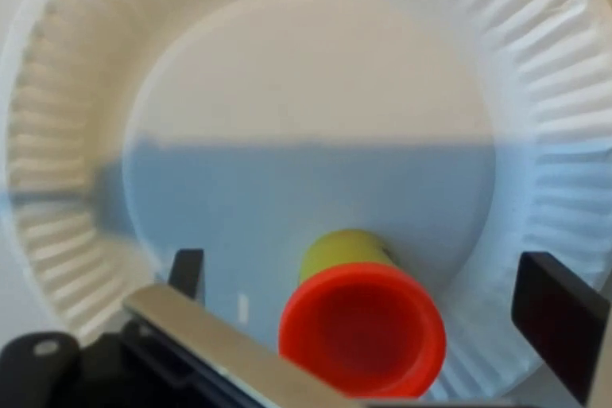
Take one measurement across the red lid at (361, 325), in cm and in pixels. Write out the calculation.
Physical size ≈ 4.9 cm
Edge pixels: (299, 287), (438, 372)
Apparent size = √((438 - 299)² + (372 - 287)²) = 163 px
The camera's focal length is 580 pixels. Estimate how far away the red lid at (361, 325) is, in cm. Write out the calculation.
Depth = focal length × physical size / apparent size = 580 × 4.9 / 163 = 17.4 cm
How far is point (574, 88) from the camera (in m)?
0.192
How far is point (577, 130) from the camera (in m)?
0.195
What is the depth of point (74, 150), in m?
0.218
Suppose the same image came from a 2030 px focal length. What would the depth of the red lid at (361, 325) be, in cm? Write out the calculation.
Depth = focal length × physical size / apparent size = 2030 × 4.9 / 163 = 61.0 cm
